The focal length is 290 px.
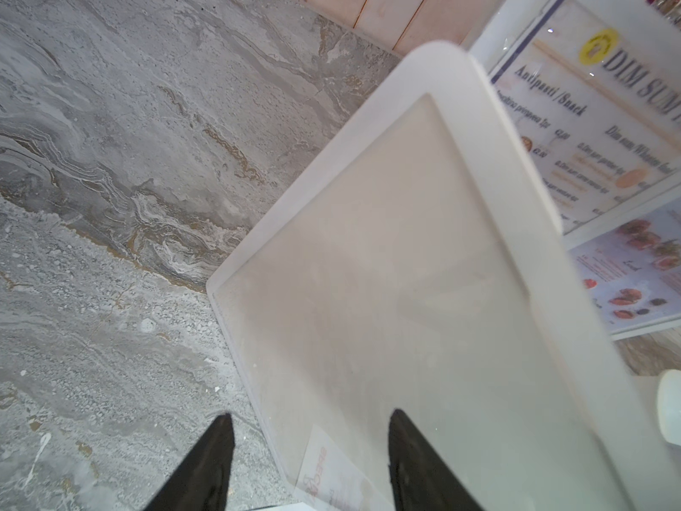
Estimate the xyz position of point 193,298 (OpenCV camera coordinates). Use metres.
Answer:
(-0.120, 0.032, 0.220)

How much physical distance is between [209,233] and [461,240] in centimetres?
21.3

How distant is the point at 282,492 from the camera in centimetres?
21.5

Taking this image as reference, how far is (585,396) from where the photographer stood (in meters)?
0.08

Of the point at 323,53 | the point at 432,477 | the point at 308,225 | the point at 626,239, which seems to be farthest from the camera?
the point at 323,53

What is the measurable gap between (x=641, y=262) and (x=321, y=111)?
12.94 inches

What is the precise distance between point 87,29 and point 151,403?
30.4 centimetres

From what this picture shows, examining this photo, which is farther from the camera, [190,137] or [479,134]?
[190,137]

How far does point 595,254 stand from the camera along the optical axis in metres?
0.29

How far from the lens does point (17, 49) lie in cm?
20.7

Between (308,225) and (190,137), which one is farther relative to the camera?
(190,137)

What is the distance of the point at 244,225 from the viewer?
0.826 ft

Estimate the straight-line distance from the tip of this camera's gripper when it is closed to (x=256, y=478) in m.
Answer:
0.17

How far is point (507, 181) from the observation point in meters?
0.07

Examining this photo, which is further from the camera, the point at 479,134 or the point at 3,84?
the point at 3,84

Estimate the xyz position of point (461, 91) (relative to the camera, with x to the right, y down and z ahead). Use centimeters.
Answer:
(2.8, -3.6, 7.1)

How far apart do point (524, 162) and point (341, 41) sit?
0.37 m

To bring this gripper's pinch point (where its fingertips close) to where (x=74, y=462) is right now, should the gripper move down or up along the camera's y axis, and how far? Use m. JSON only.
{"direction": "down", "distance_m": 0.075}

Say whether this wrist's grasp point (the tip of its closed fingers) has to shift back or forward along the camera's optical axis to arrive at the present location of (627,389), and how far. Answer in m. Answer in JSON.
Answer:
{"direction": "back", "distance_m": 0.023}

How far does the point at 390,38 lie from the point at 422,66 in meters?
0.40

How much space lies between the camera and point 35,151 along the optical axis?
0.20 meters

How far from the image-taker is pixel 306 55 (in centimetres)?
32.7

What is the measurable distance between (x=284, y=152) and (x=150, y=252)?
152 millimetres

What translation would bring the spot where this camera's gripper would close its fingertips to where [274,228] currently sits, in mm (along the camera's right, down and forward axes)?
(-23, -65, 43)

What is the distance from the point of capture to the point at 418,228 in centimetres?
9.1

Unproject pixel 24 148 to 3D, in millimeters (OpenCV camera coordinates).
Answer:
(-241, -76, 194)

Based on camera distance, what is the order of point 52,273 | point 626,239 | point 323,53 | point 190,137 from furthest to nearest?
point 323,53 > point 626,239 > point 190,137 > point 52,273
